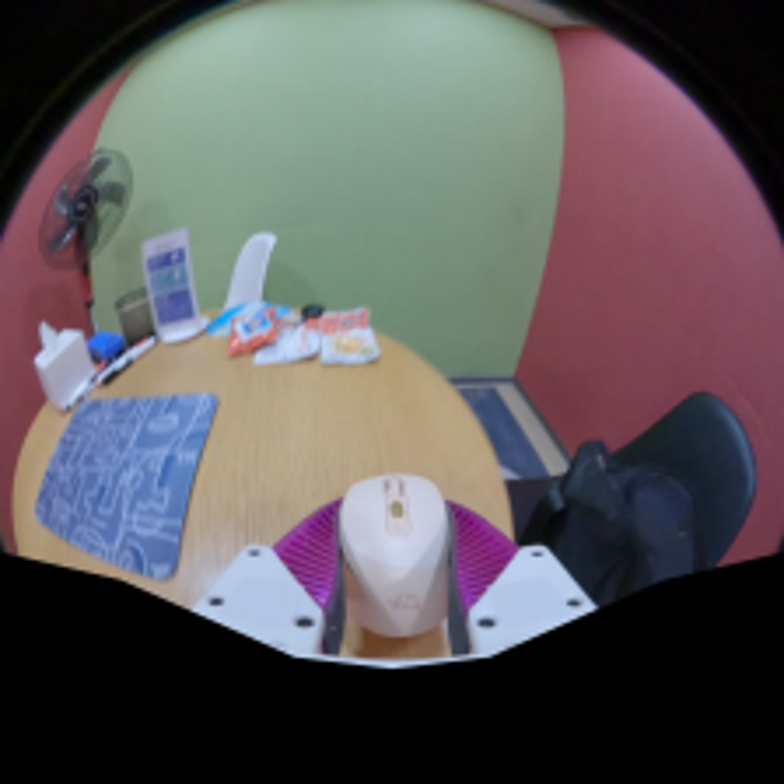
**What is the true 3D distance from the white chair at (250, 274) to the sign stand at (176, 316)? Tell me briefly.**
46.7cm

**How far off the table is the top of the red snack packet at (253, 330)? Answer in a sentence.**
Its top is 3.3cm up.

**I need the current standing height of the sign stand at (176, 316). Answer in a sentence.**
I'd say 18.5cm.

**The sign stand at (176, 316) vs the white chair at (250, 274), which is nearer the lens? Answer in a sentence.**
The sign stand is closer to the camera.

